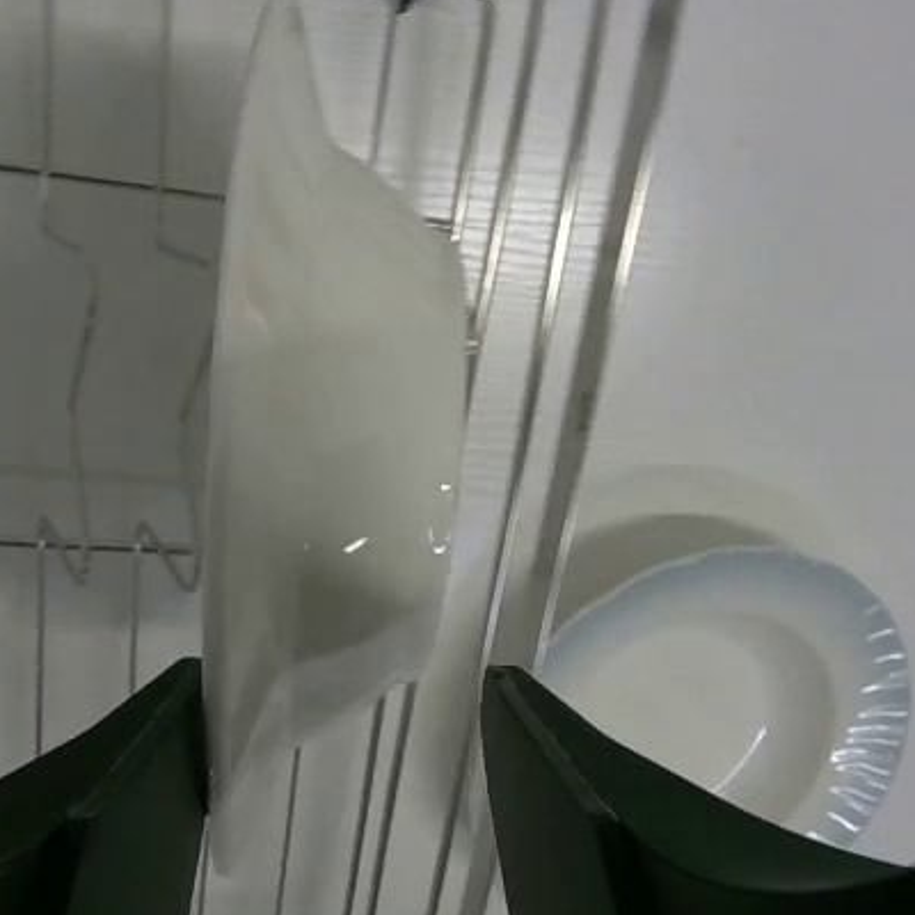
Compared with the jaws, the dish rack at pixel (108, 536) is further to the left in the image.
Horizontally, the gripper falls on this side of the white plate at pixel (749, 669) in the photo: left
